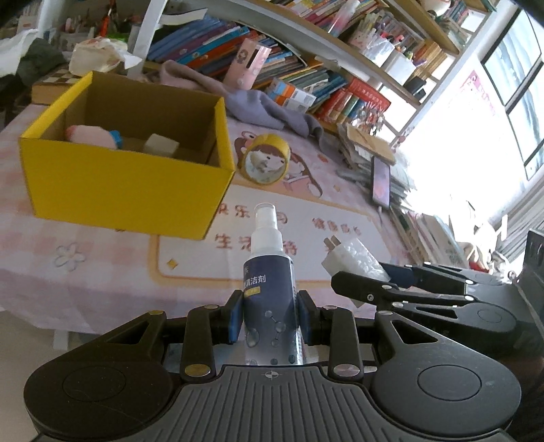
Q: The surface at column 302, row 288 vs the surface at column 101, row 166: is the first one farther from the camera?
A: yes
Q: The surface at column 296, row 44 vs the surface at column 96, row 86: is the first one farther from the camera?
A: yes
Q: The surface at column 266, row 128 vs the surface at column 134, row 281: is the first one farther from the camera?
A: yes
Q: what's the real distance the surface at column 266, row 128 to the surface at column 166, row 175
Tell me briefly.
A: Roughly 50.3 centimeters in a straight line.
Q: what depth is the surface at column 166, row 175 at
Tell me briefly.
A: About 22.9 centimeters from the camera.
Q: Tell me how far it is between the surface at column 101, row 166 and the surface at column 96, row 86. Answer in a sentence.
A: That's roughly 22.6 centimeters.
